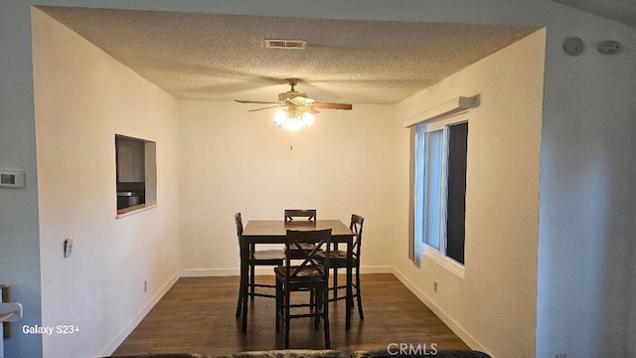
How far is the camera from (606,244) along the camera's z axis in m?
2.27

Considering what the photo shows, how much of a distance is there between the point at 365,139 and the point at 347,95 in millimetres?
888

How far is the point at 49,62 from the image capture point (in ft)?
6.97

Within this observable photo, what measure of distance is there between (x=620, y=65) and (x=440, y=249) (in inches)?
89.9

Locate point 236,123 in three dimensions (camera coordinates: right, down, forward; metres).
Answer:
(-1.14, -0.77, 5.00)

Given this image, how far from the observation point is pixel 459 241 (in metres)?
3.54

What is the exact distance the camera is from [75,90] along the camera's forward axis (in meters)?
2.39

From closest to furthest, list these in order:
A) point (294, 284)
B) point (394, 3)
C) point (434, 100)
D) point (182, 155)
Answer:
point (394, 3), point (294, 284), point (434, 100), point (182, 155)

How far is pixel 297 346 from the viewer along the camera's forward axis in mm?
3029

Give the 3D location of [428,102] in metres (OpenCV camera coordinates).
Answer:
(1.22, -0.83, 3.95)

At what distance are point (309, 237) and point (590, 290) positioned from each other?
6.34ft

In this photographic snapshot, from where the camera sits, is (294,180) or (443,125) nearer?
(443,125)

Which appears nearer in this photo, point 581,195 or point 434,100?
point 581,195

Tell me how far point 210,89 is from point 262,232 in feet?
6.02

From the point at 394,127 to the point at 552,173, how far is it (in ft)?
10.0

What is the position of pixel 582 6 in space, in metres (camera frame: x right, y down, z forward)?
(1.63, -1.06, 2.21)

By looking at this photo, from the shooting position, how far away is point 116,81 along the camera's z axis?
9.90 feet

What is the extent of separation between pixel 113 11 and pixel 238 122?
299 centimetres

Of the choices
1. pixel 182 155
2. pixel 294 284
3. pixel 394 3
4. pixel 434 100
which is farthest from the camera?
pixel 182 155

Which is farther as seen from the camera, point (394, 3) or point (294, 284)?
point (294, 284)

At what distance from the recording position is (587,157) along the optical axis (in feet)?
7.43

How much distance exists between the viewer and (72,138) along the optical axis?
92.4 inches

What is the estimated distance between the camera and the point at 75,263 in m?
2.37
